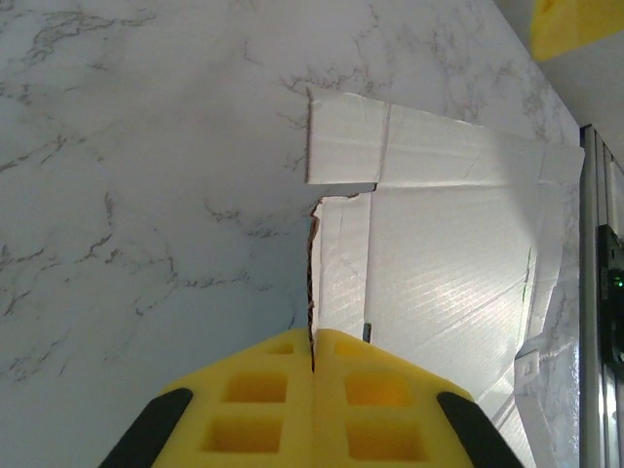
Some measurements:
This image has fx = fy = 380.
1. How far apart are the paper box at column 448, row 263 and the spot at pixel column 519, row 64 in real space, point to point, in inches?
Around 17.8 inches
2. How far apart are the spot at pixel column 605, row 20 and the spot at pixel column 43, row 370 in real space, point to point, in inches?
Around 10.0 inches
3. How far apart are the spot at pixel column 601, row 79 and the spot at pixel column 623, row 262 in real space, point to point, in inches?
Around 11.2 inches
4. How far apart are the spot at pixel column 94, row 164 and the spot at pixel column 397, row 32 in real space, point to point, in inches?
Around 11.1 inches
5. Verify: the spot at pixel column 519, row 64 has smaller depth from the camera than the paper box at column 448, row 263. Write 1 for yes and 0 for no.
0
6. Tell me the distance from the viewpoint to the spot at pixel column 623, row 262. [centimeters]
Around 48.3 centimeters
